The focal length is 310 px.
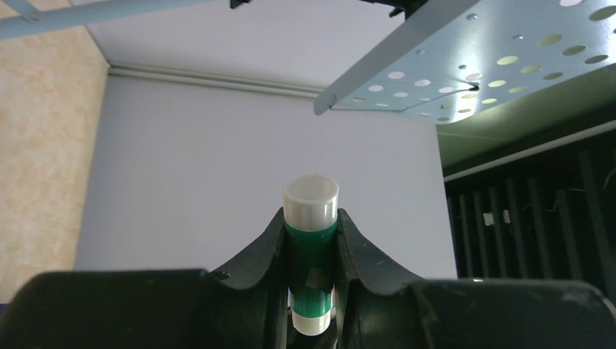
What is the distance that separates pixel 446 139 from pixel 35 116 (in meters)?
1.92

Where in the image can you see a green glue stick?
[309, 254]

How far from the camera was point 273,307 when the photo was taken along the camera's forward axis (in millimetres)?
80

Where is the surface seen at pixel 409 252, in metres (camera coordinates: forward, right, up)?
(0.880, 0.270, -0.219)

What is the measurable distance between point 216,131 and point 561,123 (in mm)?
1923

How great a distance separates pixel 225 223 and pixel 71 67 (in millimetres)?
439

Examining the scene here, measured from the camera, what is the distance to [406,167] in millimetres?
948

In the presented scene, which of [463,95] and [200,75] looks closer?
[463,95]

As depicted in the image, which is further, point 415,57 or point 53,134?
point 53,134

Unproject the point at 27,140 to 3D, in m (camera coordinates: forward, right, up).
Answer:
(0.458, -0.421, 0.050)

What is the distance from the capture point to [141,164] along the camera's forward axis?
29.68 inches

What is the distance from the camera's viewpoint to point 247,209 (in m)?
0.79

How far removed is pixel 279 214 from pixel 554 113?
6.656 ft

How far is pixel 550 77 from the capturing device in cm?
39.5

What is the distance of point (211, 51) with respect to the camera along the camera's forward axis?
74.5 centimetres

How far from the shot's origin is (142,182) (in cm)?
74.6

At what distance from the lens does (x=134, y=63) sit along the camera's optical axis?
778 millimetres

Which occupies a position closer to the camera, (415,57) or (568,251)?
(415,57)
